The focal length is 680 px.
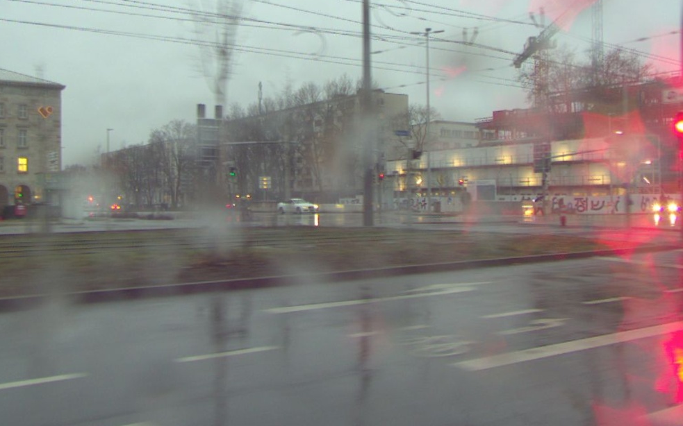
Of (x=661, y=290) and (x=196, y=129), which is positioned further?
(x=196, y=129)

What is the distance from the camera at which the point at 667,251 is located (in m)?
21.8

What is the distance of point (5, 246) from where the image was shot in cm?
1416

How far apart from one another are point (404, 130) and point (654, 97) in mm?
9742

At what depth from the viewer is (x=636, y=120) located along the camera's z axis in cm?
2209

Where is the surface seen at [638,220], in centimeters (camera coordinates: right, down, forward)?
(977, 19, 2519)

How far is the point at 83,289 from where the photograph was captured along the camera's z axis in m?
8.56

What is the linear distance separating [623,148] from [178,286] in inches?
680

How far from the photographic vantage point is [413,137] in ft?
95.9

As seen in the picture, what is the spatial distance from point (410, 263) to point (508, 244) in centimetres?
395

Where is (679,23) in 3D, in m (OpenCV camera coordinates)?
(9.43, -5.21, 21.18)

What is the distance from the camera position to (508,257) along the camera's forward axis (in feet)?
46.6

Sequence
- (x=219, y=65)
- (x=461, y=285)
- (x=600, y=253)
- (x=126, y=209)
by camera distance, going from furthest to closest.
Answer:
(x=126, y=209) → (x=600, y=253) → (x=219, y=65) → (x=461, y=285)

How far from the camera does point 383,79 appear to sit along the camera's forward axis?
29.0 meters

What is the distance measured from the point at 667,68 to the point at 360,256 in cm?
1333

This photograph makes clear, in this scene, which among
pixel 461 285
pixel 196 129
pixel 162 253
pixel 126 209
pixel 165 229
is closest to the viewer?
pixel 461 285

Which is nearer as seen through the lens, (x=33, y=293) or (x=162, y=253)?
(x=33, y=293)

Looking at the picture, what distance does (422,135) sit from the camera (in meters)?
29.1

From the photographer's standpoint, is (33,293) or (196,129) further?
(196,129)

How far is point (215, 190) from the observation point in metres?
12.0

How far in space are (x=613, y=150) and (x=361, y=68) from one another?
1212 cm

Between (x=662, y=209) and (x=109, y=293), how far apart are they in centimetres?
1799

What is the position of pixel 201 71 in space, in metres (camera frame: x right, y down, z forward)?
(-2.54, -2.46, 12.05)
